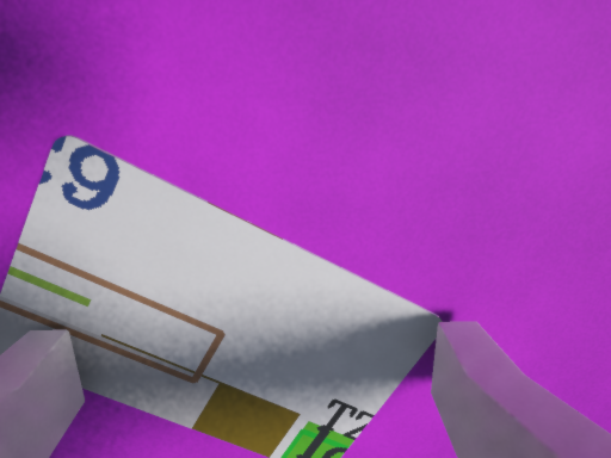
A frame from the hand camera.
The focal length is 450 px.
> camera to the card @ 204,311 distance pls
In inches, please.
~3.7 in
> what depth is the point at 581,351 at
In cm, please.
~10.3 cm
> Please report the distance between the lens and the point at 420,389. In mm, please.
~105 mm
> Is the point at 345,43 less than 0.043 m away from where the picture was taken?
no
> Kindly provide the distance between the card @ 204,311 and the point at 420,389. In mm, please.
~54 mm
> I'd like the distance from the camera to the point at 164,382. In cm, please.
~10.1 cm
